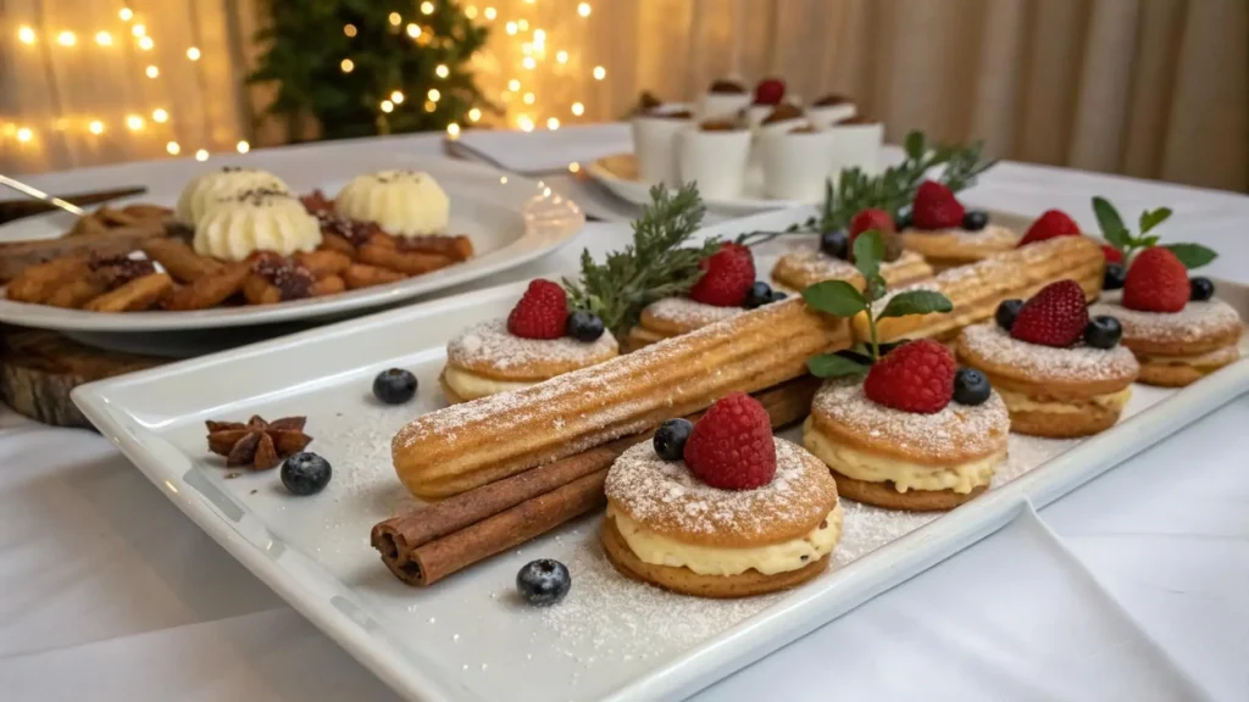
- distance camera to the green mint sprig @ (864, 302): 44.6 centimeters
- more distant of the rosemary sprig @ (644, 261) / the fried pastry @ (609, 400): the rosemary sprig
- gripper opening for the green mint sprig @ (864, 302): 4.6 centimeters
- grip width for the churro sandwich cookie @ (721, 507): 5.9 centimeters
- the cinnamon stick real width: 1.6 centimeters
